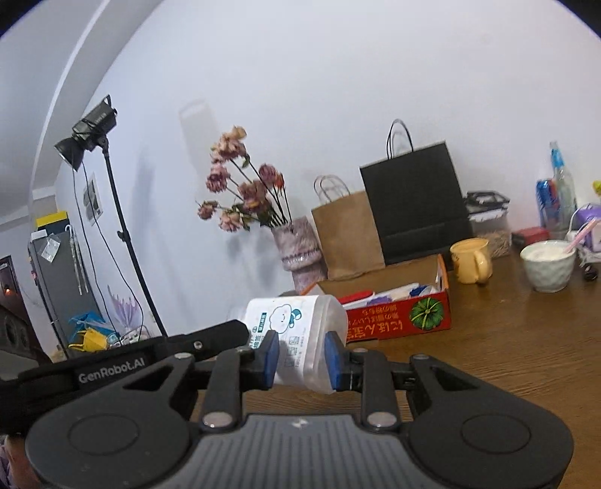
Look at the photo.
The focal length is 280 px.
Input: Where in the image do you see a bottle, and how far from the camera (in mm)?
Output: (x=296, y=331), 150mm
Input: Work out how far the point at (x=308, y=362) is from the camera's viewpoint. Roughly is fine.
Output: 138mm
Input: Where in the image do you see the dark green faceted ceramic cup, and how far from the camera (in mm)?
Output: not in view
Input: Tell me if the point at (x=305, y=44) is beyond 310mm from the camera. Reply YES or NO.
Output: YES
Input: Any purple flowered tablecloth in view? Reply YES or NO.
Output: NO
